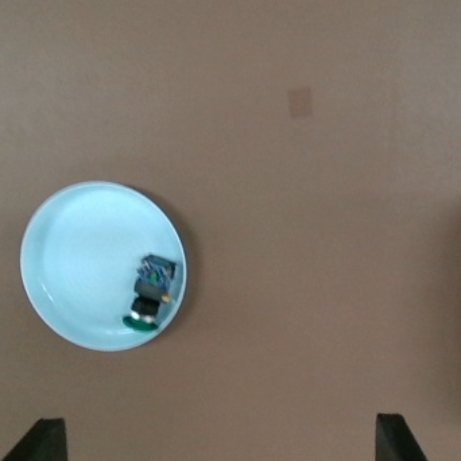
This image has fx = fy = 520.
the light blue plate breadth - 18.2 cm
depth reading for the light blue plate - 57.6 cm
